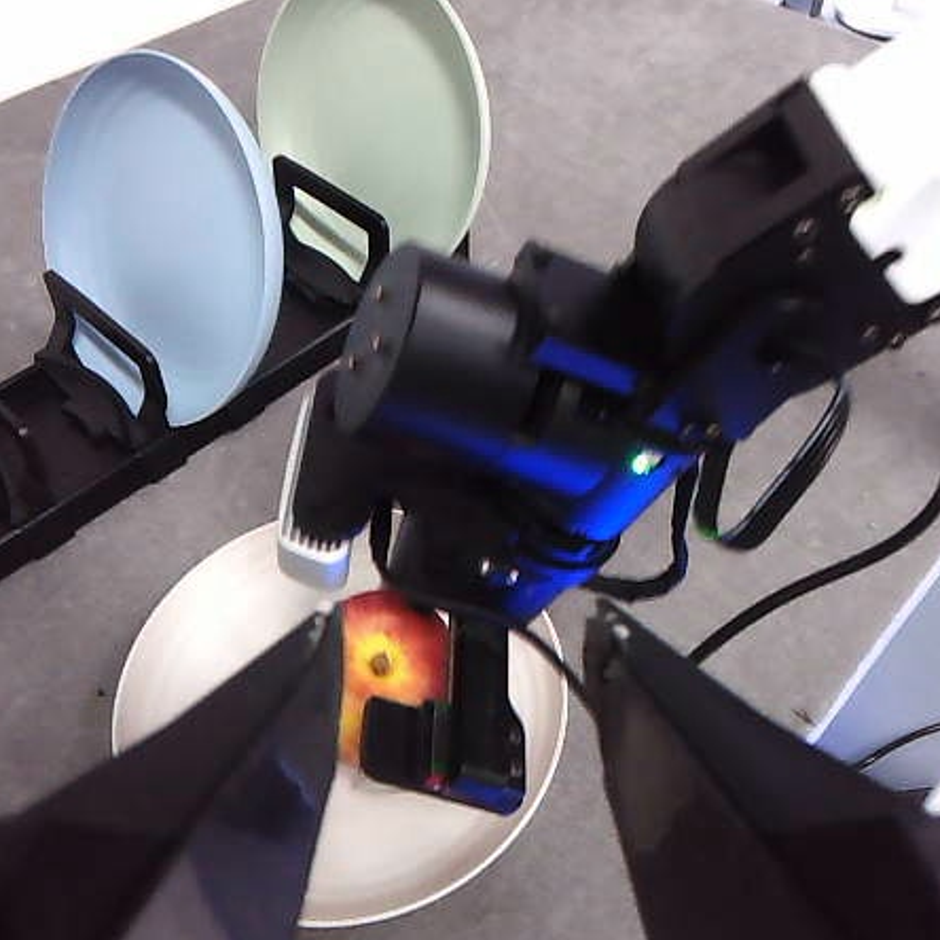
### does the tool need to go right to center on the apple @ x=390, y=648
No.

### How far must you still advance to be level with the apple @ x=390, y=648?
~0.243 m.

